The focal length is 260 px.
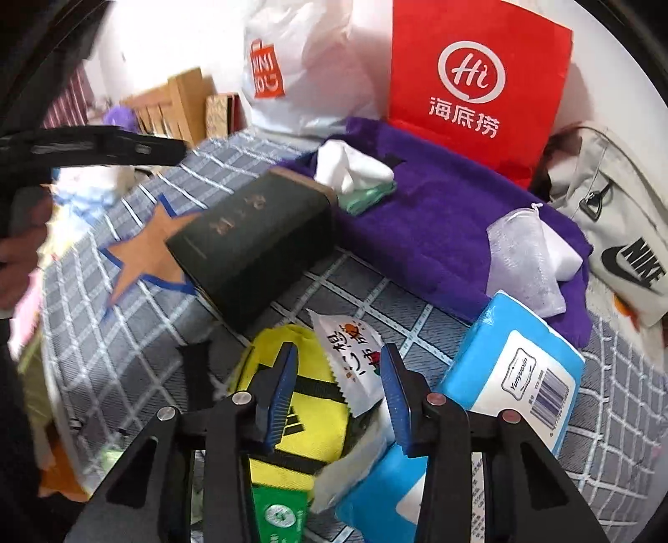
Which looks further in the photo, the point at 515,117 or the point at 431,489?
the point at 515,117

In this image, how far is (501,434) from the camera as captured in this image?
0.189 ft

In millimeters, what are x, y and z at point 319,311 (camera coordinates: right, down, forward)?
(-15, 21, 195)

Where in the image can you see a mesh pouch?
(526, 259)

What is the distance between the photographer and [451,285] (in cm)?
17.1

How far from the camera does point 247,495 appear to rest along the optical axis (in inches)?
1.71

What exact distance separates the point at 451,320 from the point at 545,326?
7.9cm

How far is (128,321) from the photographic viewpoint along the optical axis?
0.601ft

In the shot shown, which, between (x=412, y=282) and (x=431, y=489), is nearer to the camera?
(x=431, y=489)

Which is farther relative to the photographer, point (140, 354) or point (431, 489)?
point (140, 354)

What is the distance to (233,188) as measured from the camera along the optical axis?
0.964 ft

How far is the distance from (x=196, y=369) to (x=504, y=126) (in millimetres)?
402

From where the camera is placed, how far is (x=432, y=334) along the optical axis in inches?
7.23

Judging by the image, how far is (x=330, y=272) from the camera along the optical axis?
0.216 metres

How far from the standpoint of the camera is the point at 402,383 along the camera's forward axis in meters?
0.086

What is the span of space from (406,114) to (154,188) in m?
0.393

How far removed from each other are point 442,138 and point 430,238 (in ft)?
0.564

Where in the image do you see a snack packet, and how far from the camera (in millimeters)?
(355,368), 135 millimeters

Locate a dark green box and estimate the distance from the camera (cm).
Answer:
(251, 242), 15.5 cm

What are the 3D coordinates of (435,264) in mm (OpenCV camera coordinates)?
(70, -15, 178)
